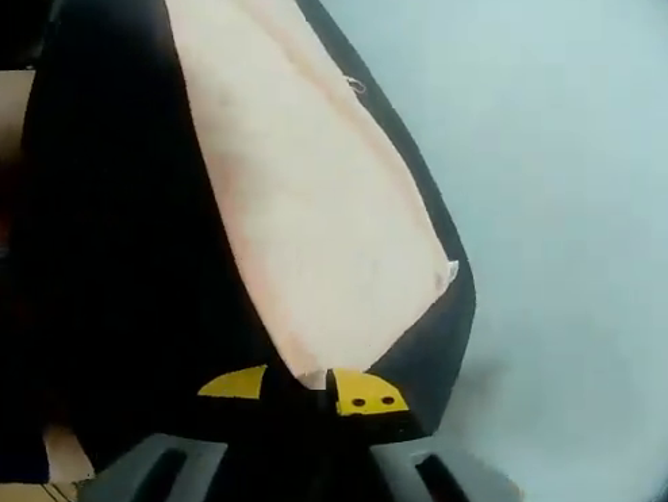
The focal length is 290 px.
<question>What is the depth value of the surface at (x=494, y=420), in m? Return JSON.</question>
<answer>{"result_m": 0.621}</answer>
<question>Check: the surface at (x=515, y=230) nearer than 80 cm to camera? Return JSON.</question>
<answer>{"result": true}</answer>
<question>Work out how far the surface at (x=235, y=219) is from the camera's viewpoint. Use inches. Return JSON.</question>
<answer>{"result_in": 5.8}</answer>
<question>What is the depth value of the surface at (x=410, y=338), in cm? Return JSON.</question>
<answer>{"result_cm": 26.3}</answer>
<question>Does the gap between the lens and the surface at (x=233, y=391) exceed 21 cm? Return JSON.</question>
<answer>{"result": false}</answer>
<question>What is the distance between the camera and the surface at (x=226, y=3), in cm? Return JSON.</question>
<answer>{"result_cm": 21.2}</answer>
